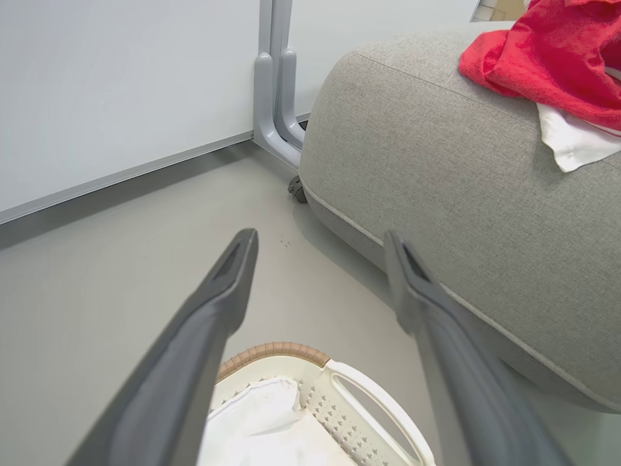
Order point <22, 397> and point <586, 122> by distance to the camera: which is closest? point <586, 122>
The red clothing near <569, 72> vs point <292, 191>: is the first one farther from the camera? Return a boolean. False
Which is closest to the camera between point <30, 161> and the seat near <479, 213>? seat near <479, 213>
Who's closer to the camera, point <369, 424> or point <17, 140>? point <369, 424>
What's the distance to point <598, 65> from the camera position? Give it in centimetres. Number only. 25.9
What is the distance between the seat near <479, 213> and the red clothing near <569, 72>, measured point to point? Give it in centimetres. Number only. 15.2
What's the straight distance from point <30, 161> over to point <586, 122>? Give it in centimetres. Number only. 65.5
